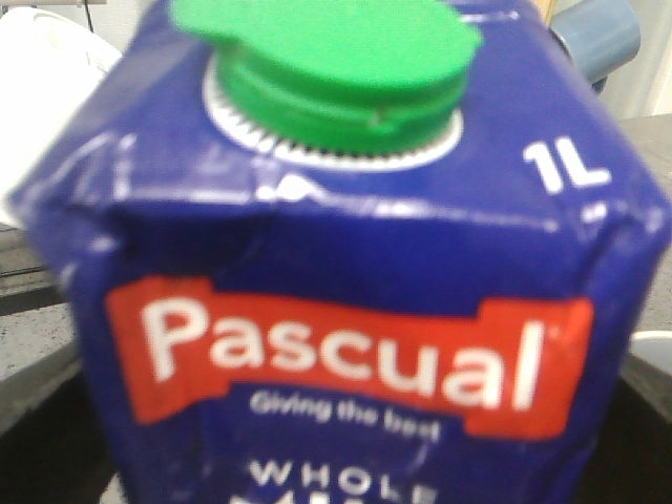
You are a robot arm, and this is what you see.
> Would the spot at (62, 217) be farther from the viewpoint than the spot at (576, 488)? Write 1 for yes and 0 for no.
0
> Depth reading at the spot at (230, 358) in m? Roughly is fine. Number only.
0.06
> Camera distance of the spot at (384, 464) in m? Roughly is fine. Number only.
0.06
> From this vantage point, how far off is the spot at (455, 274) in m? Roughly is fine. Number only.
0.05
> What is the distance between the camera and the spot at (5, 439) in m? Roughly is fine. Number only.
0.06
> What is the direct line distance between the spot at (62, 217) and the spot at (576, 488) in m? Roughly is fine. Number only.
0.08
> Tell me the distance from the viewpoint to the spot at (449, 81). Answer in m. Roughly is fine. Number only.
0.05
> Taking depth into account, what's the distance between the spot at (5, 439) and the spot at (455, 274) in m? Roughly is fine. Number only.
0.05
